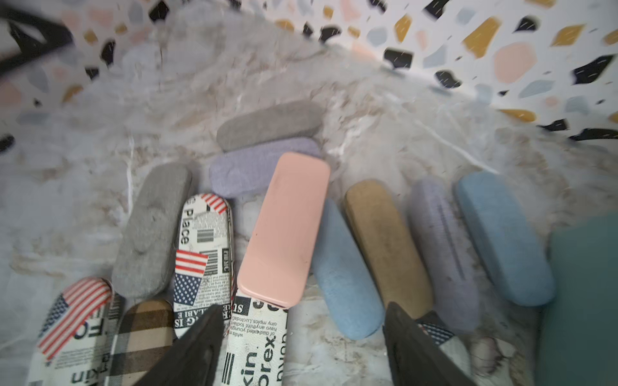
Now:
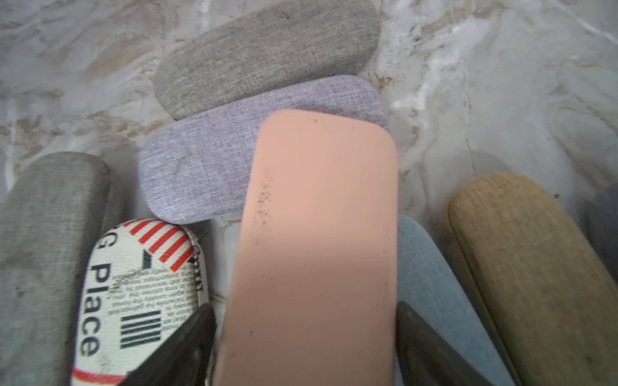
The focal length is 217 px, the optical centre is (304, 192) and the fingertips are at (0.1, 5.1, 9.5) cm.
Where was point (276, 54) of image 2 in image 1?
[274, 127]
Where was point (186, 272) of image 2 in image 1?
[224, 214]
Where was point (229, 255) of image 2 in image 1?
[245, 215]
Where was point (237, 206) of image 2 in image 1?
[253, 189]
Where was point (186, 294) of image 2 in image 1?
[224, 224]
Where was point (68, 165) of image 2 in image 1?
[176, 168]
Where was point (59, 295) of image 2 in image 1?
[172, 221]
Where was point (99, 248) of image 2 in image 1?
[187, 203]
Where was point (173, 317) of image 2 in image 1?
[218, 232]
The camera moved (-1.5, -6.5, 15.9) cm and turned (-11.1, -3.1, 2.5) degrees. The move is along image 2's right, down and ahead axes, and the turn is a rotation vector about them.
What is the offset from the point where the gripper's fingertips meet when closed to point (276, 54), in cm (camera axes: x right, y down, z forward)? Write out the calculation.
In image 1: (274, 127)
Lens distortion: small
Without the rotation = (274, 127) rotated by (11.1, 3.1, -2.5) degrees = (280, 80)
Parallax in y = 80 - 54 = 26 px
Pixels from centre = 80 - 192 = -112 px
Depth = (focal length · move down - pixels from centre · move ahead) / parallax = (217 · (-6.5) - (-112) · 15.9) / 26 = (-1410.5 - (-1780.8)) / 26 = 370.3 / 26 = 14.2 cm
Right of the camera ≈ -1.8 cm
Down from the camera ≈ -8.4 cm
Offset = (right, down, depth) - fingertips = (-1.8, -8.4, 14.2) - (0.1, 5.1, 9.5) = (-1.9, -13.5, 4.7) cm
If I closed now, would that point be between the fingertips? no
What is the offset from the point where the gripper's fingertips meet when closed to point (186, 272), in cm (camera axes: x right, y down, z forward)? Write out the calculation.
In image 1: (224, 214)
Lens distortion: small
Without the rotation = (224, 214) rotated by (11.1, 3.1, -2.5) degrees = (237, 175)
Parallax in y = 175 - 272 = -97 px
Pixels from centre = 175 - 192 = -17 px
Depth = (focal length · move down - pixels from centre · move ahead) / parallax = (217 · (-6.5) - (-17) · 15.9) / (-97) = (-1410.5 - (-270.3)) / (-97) = -1140.2 / (-97) = 11.8 cm
Right of the camera ≈ -6.4 cm
Down from the camera ≈ 4.1 cm
Offset = (right, down, depth) - fingertips = (-6.4, 4.1, 11.8) - (0.1, 5.1, 9.5) = (-6.5, -1.0, 2.3) cm
If I closed now, would that point be between the fingertips? no
